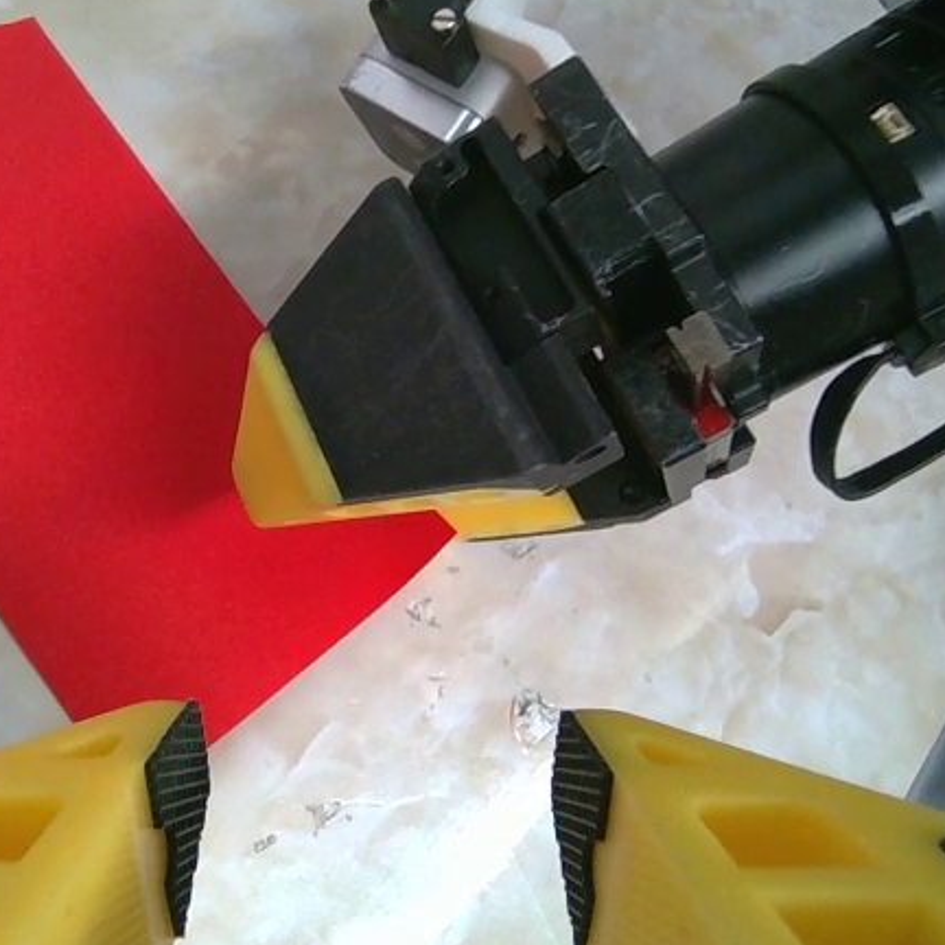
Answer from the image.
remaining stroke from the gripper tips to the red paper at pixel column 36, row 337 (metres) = 0.135
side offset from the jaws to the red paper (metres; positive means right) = -0.087
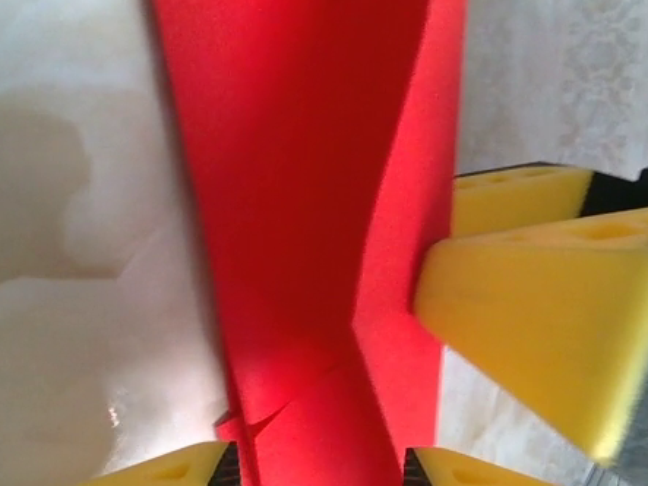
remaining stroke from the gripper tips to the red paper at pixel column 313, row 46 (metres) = 0.040
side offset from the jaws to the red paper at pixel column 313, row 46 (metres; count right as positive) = -0.002
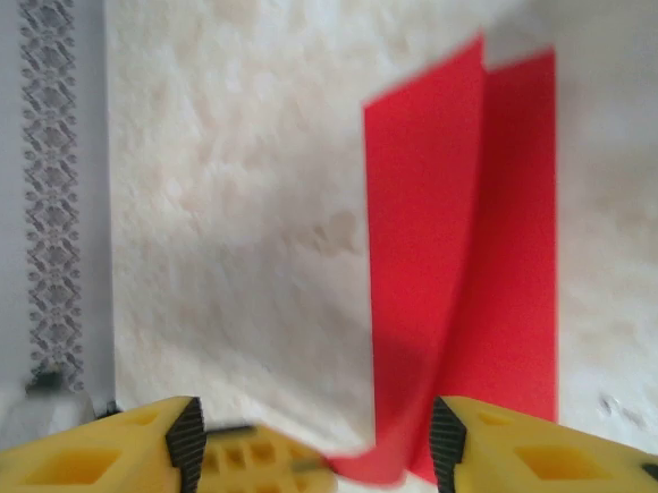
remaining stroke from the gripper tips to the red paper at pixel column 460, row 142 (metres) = 0.136
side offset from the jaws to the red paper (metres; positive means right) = 0.066
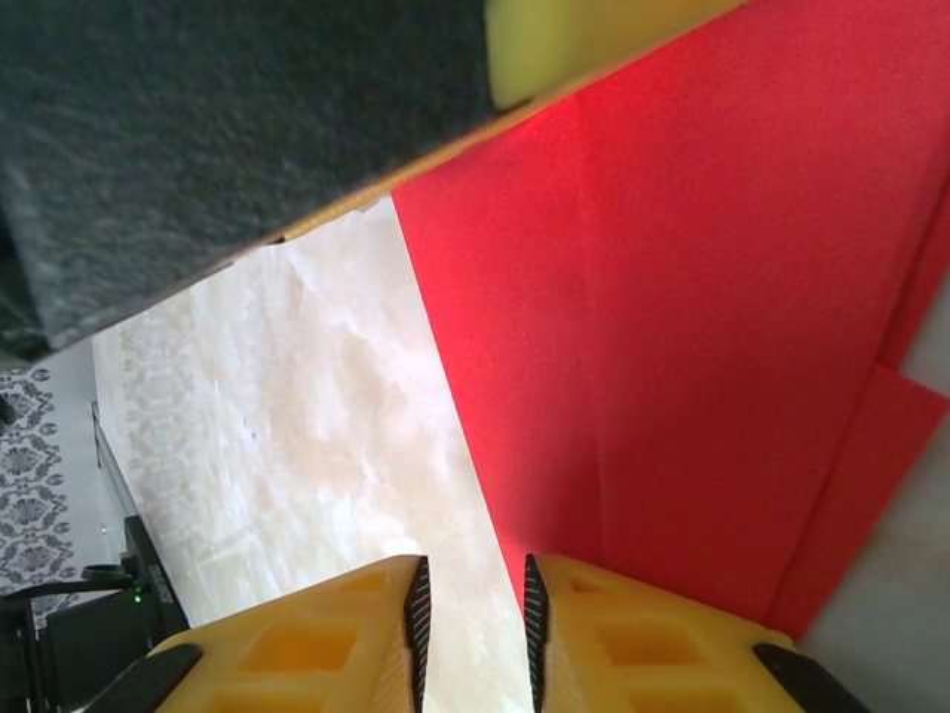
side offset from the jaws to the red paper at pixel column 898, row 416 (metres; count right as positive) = 0.042
